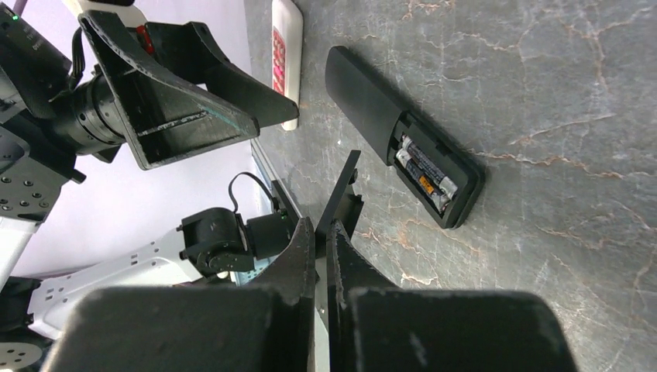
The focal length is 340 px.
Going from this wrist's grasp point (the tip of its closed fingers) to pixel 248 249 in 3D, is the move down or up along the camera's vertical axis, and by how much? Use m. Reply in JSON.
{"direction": "down", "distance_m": 0.068}

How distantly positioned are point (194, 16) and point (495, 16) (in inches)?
23.05

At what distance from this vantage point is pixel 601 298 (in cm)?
11.1

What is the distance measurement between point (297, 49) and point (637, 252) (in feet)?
0.96

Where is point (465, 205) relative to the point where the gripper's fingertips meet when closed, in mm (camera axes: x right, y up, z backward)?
(64, 8, -1)

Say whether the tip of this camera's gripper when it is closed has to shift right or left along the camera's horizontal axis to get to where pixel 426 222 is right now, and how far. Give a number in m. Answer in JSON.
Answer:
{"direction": "right", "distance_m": 0.059}

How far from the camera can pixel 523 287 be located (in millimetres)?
139

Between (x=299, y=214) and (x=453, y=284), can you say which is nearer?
(x=453, y=284)

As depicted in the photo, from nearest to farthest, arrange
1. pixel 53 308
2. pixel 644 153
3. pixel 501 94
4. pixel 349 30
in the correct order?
pixel 644 153, pixel 501 94, pixel 349 30, pixel 53 308

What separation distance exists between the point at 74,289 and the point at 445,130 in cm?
46.8

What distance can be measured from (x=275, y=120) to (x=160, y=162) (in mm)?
97

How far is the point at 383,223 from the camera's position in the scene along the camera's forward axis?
0.24 metres

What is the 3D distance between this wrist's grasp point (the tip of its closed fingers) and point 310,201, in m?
0.26

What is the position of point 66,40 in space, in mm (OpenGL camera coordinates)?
(-415, 233, -529)

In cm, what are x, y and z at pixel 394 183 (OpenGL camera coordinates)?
(4.4, 0.3, -21.7)

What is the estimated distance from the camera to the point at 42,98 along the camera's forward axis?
25.6cm

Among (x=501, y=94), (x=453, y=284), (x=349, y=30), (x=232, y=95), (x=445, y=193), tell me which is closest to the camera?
(x=501, y=94)

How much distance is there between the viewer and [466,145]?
0.500 ft

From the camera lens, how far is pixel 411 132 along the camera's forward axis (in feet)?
0.56

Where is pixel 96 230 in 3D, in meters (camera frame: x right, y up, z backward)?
(-0.486, -0.092, -0.701)

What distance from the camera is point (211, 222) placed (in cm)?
44.8

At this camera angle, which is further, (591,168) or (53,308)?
(53,308)

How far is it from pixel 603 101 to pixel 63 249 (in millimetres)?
877

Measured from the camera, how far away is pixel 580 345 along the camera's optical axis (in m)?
0.12

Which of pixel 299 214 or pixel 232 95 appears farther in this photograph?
pixel 299 214

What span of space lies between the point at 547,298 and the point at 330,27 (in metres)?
0.23

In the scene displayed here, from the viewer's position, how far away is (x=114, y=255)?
2.437 feet
